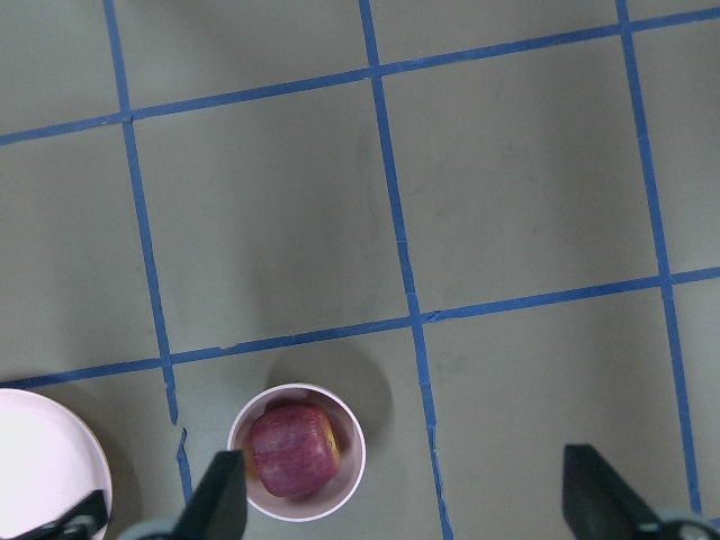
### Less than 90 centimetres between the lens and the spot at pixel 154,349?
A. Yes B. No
A.

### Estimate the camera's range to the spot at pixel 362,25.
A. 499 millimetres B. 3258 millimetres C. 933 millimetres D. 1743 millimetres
A.

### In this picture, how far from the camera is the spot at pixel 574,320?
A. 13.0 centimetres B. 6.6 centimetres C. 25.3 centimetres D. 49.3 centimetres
D.

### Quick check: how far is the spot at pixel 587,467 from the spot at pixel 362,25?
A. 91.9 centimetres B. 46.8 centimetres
B.

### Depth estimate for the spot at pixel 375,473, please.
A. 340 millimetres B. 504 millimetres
B.

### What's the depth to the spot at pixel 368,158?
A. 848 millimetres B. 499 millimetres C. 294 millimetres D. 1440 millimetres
B.

